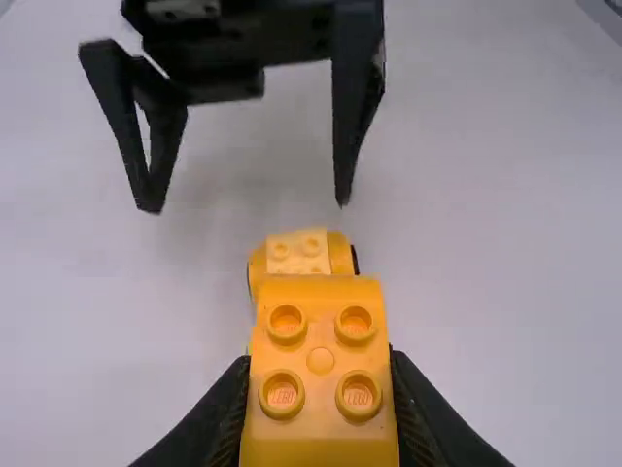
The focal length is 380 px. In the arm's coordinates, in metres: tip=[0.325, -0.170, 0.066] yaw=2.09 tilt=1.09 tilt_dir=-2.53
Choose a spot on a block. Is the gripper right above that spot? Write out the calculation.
Block: at (319, 366)
Where the gripper would land: (321, 375)
Offset right in the image ≈ 0.002 m
Offset up in the image ≈ -0.002 m
Image right, in the arm's axes = (cos(yaw), sin(yaw)) = (cos(2.09), sin(2.09)) = (-0.496, 0.868)
Image up, in the arm's axes = (-sin(yaw), cos(yaw)) = (-0.868, -0.496)
Move = offset right · image right + offset up · image up = 0.002 · (-0.496, 0.868) + (-0.002) · (-0.868, -0.496) = (0.001, 0.003) m
New position = tip + move = (0.325, -0.170) + (0.001, 0.003) = (0.326, -0.167) m
Distance to move = √(0.001² + 0.003²) = 0.003 m
Lined up (within 0.02 m)? 0.003 < 0.02, so yes
